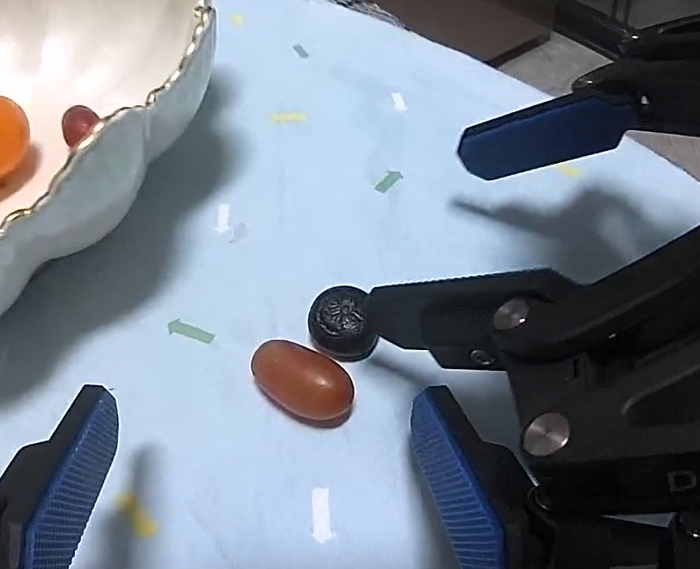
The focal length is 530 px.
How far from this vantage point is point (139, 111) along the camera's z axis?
13.1 cm

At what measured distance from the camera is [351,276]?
0.173m

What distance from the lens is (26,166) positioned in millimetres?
207

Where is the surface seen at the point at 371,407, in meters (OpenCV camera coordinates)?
(0.006, 0.034, 0.145)

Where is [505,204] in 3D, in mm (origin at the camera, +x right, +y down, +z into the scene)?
(58, -28, 188)

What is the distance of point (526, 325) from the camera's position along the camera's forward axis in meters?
0.088

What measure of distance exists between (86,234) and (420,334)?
0.340 feet

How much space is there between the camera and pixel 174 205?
197mm

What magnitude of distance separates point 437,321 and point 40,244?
11.0 centimetres

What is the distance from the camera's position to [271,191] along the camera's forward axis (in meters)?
0.199

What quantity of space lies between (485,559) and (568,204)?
14.7 cm

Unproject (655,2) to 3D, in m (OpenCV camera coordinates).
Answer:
(0.828, -0.697, 1.064)

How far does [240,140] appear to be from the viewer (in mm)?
220

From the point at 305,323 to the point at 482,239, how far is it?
0.221 ft

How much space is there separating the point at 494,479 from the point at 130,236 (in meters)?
0.159

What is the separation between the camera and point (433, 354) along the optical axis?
114 mm

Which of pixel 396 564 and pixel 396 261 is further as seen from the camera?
pixel 396 261

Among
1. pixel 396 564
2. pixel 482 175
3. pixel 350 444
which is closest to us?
pixel 396 564

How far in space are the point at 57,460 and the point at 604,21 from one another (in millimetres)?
1524

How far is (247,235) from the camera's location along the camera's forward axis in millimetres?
186

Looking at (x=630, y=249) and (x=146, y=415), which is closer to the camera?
(x=146, y=415)

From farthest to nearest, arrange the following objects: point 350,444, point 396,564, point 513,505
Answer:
1. point 350,444
2. point 396,564
3. point 513,505
